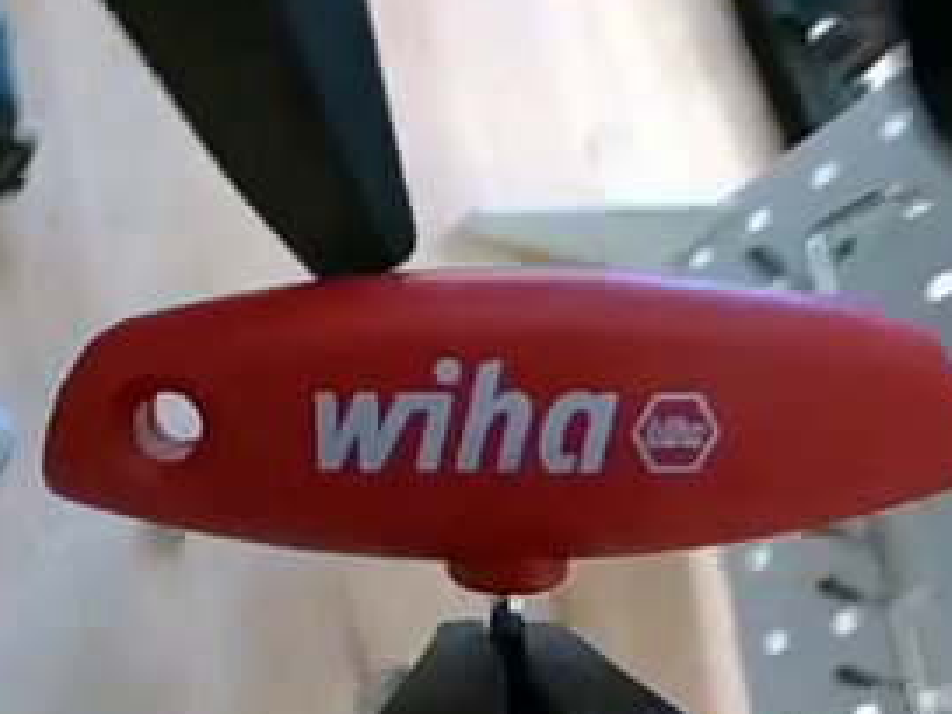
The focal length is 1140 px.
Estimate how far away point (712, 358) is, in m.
0.087
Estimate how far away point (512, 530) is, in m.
0.092
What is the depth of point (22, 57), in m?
0.311
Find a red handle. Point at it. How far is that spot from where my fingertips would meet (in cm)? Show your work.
Where the fingertips would meet: at (512, 670), depth ≈ 10.9 cm
Red handle: at (502, 421), depth ≈ 8.9 cm
Ahead = object depth - fingertip depth = 8.9 - 10.9 = -2.0 cm
Right of the fingertips ≈ -0.3 cm
Down from the fingertips ≈ -2.3 cm
Straight-line distance = sqrt(ahead^2 + right^2 + down^2) = sqrt((-2.0)^2 + (-0.3)^2 + (-2.3)^2) = 3.1 cm
